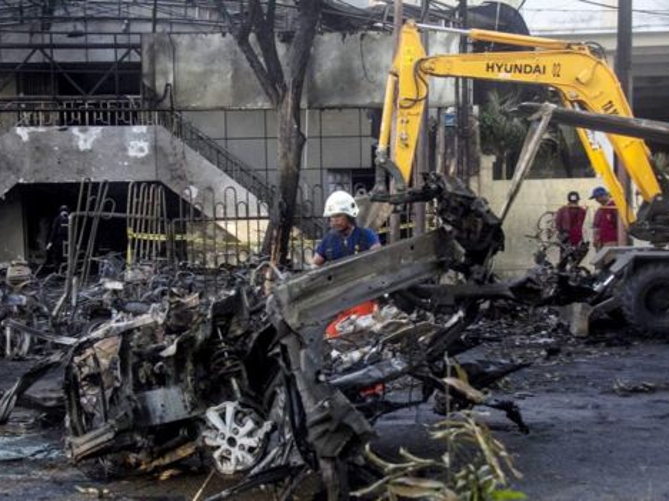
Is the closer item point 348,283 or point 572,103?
point 348,283

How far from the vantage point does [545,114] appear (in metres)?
5.96

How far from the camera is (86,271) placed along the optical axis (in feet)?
40.2

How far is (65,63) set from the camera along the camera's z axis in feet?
66.5

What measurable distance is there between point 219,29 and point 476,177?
25.0 ft

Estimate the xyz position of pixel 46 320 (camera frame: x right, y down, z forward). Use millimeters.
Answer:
(-3981, 968, 11032)

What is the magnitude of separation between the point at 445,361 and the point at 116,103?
631 inches

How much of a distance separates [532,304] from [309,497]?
6.34 feet

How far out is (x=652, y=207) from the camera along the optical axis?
442 inches

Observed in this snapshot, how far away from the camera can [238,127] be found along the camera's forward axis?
21030mm

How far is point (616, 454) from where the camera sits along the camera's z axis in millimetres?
5971

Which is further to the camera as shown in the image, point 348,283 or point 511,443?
point 511,443

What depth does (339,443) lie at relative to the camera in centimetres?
430

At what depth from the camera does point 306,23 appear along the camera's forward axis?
546 inches

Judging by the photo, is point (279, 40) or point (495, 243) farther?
point (279, 40)

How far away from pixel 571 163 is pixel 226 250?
926 centimetres

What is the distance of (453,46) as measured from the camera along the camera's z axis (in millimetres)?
17157

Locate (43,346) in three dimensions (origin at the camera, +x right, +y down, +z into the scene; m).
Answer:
(-3.93, 1.29, 10.79)

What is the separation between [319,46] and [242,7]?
1792mm

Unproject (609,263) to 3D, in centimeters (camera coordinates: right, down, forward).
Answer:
(388, 18, 1149)

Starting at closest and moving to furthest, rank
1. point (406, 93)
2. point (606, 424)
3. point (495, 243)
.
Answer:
point (495, 243), point (606, 424), point (406, 93)

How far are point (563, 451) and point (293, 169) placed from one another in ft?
30.2

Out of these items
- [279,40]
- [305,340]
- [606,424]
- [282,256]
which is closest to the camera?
[305,340]
